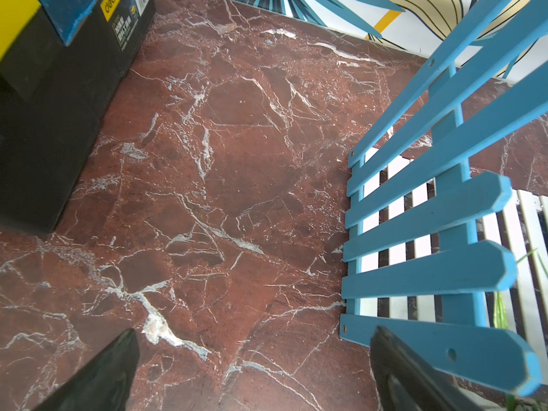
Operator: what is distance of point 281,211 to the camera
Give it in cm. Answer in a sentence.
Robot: From where the picture was taken, point 281,211 is about 28 centimeters away.
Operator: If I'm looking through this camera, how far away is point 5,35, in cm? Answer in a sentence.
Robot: In camera coordinates, point 5,35 has a depth of 13 centimeters.
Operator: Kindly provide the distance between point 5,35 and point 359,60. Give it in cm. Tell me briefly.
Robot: Straight-line distance, point 5,35 to point 359,60: 42 centimeters.
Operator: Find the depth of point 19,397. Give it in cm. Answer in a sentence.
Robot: Point 19,397 lies at roughly 18 centimeters from the camera.
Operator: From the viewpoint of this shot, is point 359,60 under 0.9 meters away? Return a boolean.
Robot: True
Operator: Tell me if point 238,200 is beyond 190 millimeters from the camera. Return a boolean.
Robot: True
